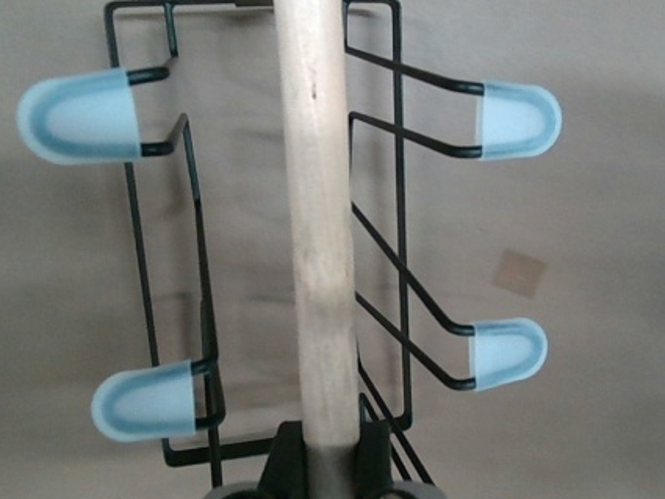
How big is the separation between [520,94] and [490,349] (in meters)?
0.07

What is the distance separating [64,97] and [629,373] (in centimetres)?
37.6

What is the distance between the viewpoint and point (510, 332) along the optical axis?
0.556 feet

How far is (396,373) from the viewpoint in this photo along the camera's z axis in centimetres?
36.0

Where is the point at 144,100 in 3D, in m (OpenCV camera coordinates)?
(-0.092, -0.074, 0.303)

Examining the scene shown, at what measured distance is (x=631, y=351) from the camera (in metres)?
0.39

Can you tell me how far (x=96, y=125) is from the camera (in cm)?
14.6

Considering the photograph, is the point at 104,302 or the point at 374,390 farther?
the point at 374,390

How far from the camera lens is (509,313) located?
1.193 ft

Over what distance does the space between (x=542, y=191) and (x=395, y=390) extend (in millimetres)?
146

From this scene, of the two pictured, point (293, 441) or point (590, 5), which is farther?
point (590, 5)

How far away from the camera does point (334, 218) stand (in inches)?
5.17

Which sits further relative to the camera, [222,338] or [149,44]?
[222,338]

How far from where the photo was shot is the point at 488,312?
36.1 centimetres

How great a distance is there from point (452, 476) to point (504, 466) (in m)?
0.04

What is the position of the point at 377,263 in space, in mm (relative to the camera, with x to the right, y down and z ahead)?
(26, 8, 342)

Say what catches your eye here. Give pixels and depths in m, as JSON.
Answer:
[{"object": "peg", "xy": [79, 114], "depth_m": 0.143}]

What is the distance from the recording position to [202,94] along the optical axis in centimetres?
30.6
